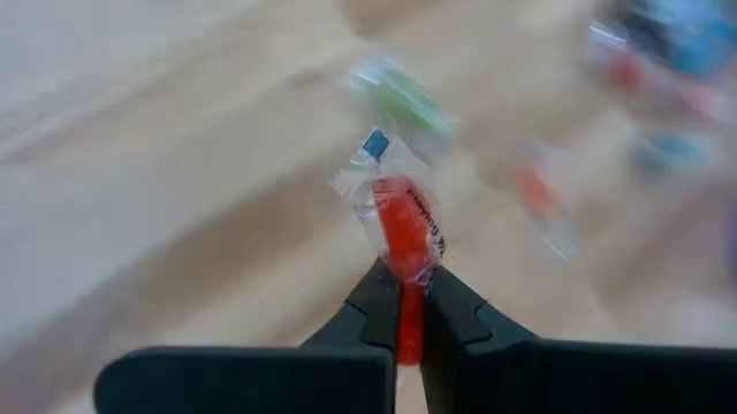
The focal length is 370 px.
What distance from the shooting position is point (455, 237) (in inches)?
9.42

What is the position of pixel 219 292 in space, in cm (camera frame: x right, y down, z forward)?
(-8.0, 4.4, 19.7)

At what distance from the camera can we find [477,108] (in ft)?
0.800

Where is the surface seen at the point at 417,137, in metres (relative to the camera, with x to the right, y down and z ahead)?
(0.029, -0.045, 0.231)

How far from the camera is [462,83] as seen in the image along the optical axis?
0.240 metres

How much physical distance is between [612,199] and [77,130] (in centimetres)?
34.1

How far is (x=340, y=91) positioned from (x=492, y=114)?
103 mm

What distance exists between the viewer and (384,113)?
8.81 inches

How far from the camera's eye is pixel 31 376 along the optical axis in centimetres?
17.2

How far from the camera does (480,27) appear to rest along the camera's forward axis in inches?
9.61

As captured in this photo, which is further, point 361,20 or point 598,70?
point 598,70

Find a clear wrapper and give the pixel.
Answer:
[401, 219]

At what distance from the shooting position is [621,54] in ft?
0.920

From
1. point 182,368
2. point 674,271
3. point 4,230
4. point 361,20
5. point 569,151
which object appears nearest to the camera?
point 182,368

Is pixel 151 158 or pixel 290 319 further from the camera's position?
pixel 290 319

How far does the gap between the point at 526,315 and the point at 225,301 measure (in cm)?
19.6

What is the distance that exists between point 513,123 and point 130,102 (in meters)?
0.227

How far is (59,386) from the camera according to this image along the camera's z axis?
175 millimetres
